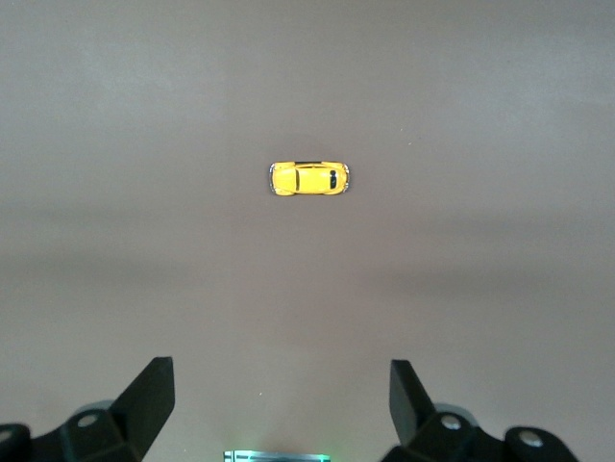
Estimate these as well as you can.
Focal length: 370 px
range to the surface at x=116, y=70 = 0.514 m
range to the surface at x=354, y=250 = 0.571 m
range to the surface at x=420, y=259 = 0.571 m
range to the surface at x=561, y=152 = 0.526 m
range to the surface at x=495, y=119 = 0.518 m
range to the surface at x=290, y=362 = 0.622 m
